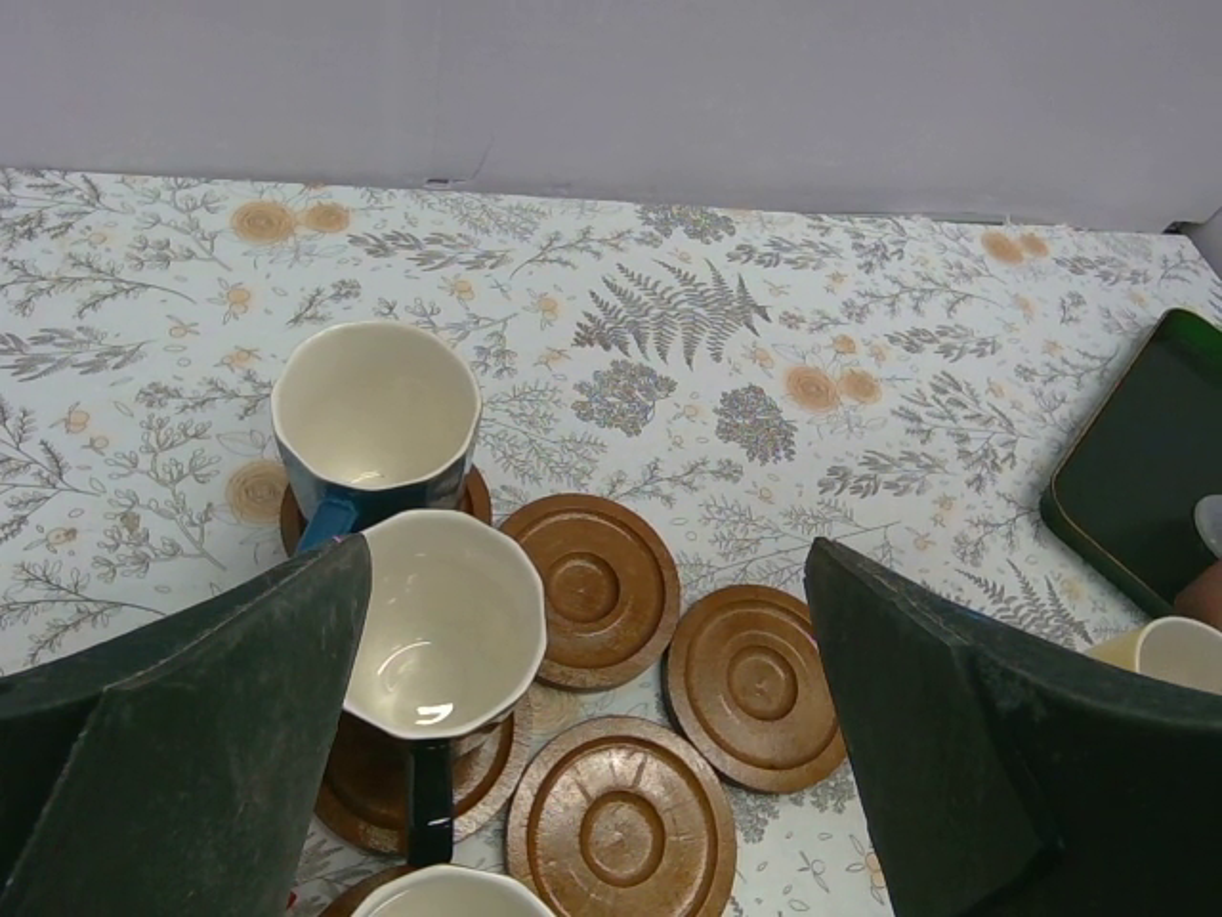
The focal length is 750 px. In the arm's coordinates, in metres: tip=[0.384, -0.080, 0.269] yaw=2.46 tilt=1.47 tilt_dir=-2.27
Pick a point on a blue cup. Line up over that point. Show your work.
Blue cup: pixel (375, 402)
Where the gripper would land: (501, 728)
Gap right in the picture ≈ -0.065 m
Gap up in the picture ≈ 0.138 m
Picture right, in the arm's axes = (cos(yaw), sin(yaw)) = (cos(2.46), sin(2.46)) = (-0.777, 0.630)
Picture up, in the arm's axes = (-sin(yaw), cos(yaw)) = (-0.630, -0.777)
Move = gap right · picture right + gap up · picture up = -0.065 · (-0.777, 0.630) + 0.138 · (-0.630, -0.777) = (-0.036, -0.148) m
New position = tip + move = (0.384, -0.080) + (-0.036, -0.148) = (0.348, -0.228) m
Distance to move = √((-0.036)² + (-0.148)²) = 0.152 m
Lined up already (within 0.02 m)? 0.152 ≥ 0.02, so no
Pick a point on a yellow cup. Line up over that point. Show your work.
Yellow cup: pixel (1177, 650)
Where the gripper would land: (501, 728)
Gap right in the picture ≈ 0.336 m
Gap up in the picture ≈ 0.064 m
Picture right, in the arm's axes = (cos(yaw), sin(yaw)) = (cos(2.46), sin(2.46)) = (-0.777, 0.630)
Picture up, in the arm's axes = (-sin(yaw), cos(yaw)) = (-0.630, -0.777)
Move = gap right · picture right + gap up · picture up = 0.336 · (-0.777, 0.630) + 0.064 · (-0.630, -0.777) = (-0.301, 0.162) m
New position = tip + move = (0.384, -0.080) + (-0.301, 0.162) = (0.083, 0.082) m
Distance to move = √((-0.301)² + 0.162²) = 0.342 m
Lined up already (within 0.02 m)? 0.342 ≥ 0.02, so no
